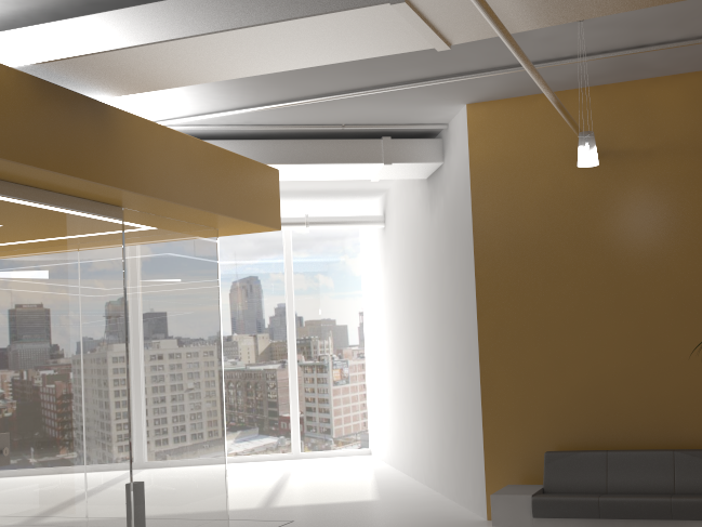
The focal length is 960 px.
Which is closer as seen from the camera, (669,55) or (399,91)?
(669,55)

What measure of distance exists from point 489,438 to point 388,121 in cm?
380

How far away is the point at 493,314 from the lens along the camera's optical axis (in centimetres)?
1023

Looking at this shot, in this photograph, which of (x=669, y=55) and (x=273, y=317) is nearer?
(x=669, y=55)

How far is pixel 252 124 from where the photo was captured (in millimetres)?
11075

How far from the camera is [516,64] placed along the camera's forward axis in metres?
9.20

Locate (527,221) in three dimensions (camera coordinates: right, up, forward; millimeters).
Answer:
(1873, 446, 10179)

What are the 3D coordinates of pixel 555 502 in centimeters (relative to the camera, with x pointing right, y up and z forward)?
(190, -222, 875)

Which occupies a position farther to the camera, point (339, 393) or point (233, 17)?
point (339, 393)

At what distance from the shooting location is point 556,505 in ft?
28.7

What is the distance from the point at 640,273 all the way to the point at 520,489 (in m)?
2.51

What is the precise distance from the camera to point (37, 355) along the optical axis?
7792 millimetres

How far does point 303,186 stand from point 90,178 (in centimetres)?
725

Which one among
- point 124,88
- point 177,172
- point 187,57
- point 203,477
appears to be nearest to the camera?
point 187,57

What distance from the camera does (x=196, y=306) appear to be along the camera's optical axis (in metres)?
10.1

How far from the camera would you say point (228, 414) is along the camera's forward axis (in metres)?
17.8

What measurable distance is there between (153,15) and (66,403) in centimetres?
329

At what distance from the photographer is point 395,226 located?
48.9ft

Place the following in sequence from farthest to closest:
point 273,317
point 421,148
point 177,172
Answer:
point 273,317
point 421,148
point 177,172

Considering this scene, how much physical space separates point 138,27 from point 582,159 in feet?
11.8

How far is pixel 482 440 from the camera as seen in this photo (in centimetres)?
1017

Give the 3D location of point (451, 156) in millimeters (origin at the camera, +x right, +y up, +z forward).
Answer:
(1176, 1245, 11253)

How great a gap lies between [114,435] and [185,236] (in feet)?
7.67
